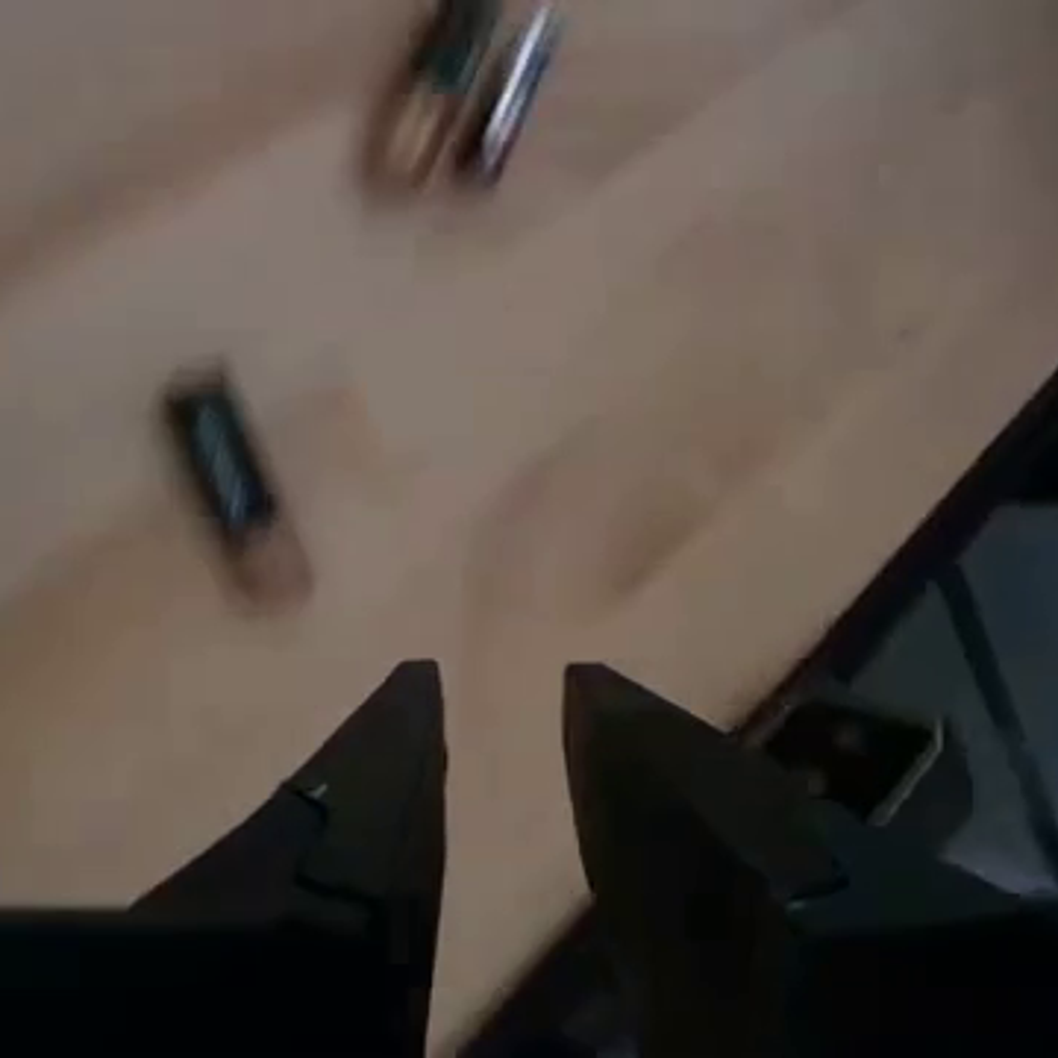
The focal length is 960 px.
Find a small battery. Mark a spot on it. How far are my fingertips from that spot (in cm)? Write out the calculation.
Where the fingertips would meet: pixel (502, 703), depth ≈ 11.0 cm
Small battery: pixel (263, 545), depth ≈ 20.0 cm
Ahead = object depth − fingertip depth = 20.0 − 11.0 = 9.0 cm
Right of the fingertips ≈ -4.2 cm
Down from the fingertips ≈ -1.7 cm
Total distance = √(ahead² + right² + down²) = √(9.0² + (-4.2)² + (-1.7)²) = 10.1 cm
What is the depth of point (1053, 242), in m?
0.337
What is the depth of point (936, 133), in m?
0.301
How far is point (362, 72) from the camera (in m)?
0.206
